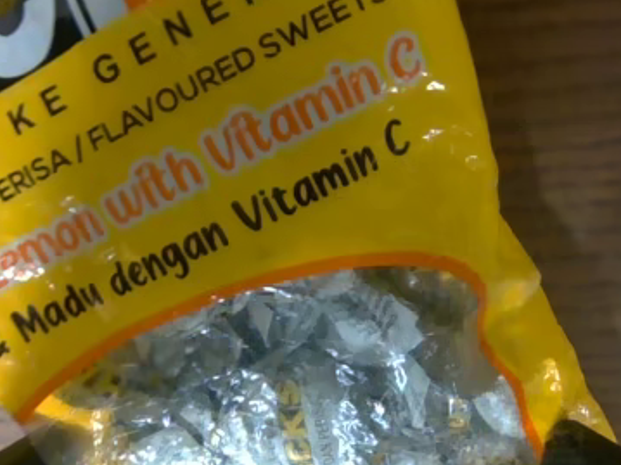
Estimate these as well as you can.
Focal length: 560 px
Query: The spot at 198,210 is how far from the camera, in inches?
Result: 2.8 in
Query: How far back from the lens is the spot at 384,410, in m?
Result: 0.084 m
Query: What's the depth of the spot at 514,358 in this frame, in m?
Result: 0.082 m
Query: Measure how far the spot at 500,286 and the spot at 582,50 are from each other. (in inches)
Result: 1.5 in
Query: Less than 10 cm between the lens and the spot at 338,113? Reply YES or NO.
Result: YES
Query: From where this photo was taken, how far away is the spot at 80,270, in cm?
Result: 7.4 cm
